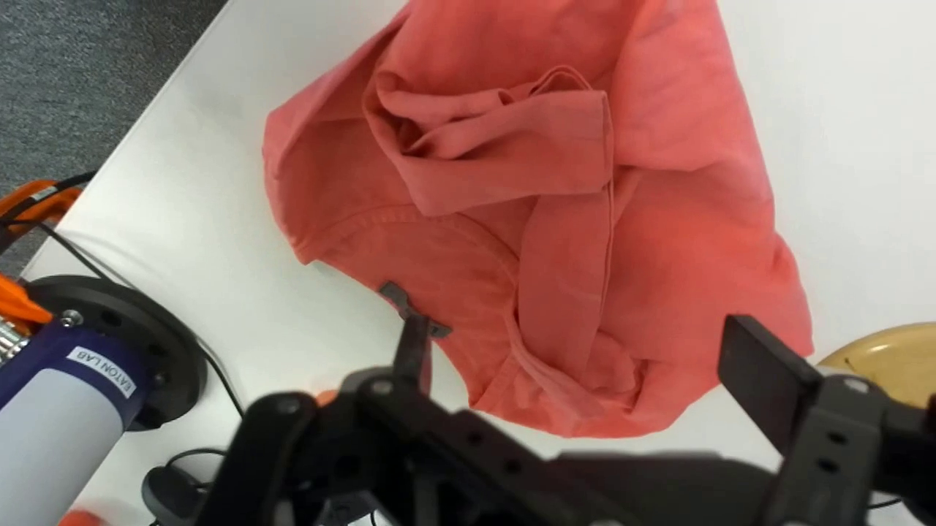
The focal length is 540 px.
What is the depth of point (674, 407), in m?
0.408
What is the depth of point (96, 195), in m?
0.371
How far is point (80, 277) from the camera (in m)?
0.406
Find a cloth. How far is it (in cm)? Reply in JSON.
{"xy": [515, 165], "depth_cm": 26.9}
